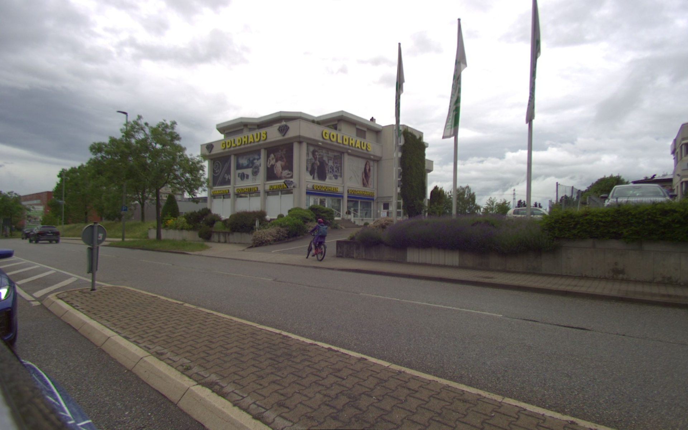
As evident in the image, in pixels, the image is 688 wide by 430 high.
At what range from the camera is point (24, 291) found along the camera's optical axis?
310 inches

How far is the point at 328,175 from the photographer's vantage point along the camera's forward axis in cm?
3607

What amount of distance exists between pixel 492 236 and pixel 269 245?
14289 mm

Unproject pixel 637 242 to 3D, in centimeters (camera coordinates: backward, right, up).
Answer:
(-906, 758, -71)

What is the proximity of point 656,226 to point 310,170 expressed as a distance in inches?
1097

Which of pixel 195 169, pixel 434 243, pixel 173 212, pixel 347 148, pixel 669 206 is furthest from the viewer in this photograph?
pixel 173 212

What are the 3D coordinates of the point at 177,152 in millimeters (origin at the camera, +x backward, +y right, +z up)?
(-22924, -10322, 3794)

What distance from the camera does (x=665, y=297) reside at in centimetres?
864

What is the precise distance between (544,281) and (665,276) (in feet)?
8.68

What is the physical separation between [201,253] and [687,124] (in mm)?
35357

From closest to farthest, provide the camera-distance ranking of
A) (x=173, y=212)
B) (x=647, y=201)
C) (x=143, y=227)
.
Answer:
(x=647, y=201) < (x=173, y=212) < (x=143, y=227)

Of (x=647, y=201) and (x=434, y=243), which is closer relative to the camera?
(x=647, y=201)

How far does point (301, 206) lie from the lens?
108 ft

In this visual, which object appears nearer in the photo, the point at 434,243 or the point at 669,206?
the point at 669,206

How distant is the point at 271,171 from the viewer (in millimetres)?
35812

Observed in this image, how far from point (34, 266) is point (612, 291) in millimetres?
17858

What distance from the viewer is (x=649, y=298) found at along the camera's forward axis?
345 inches

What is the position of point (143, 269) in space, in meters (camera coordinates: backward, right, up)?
(-12.66, -6.92, -1.90)

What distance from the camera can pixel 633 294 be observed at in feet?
29.7

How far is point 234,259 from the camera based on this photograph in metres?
16.6

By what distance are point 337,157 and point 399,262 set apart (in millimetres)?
25154

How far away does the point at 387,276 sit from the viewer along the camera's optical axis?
1115 centimetres

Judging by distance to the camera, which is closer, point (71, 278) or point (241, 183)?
point (71, 278)
